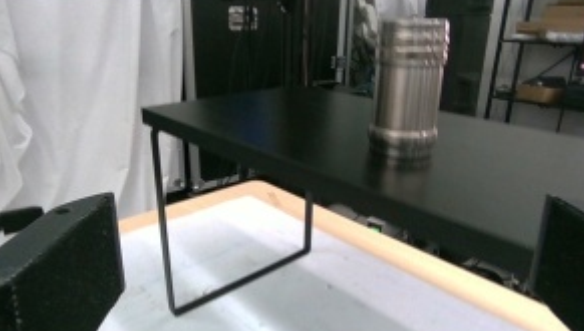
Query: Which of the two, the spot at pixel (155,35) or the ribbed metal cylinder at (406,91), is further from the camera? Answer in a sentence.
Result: Of the pair the spot at pixel (155,35) and the ribbed metal cylinder at (406,91), the one farther out is the spot at pixel (155,35).
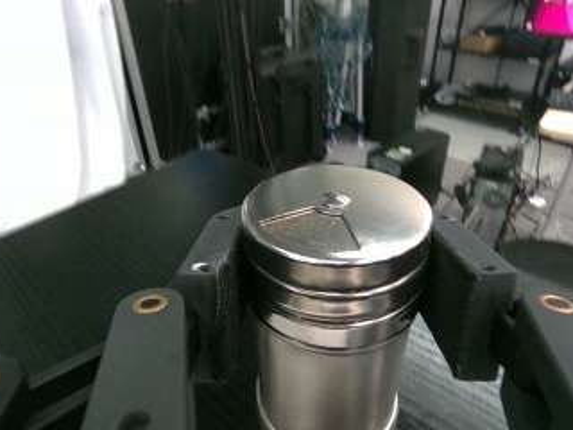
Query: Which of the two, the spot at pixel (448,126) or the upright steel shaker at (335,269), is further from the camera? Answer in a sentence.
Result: Of the pair the spot at pixel (448,126) and the upright steel shaker at (335,269), the one farther out is the spot at pixel (448,126).
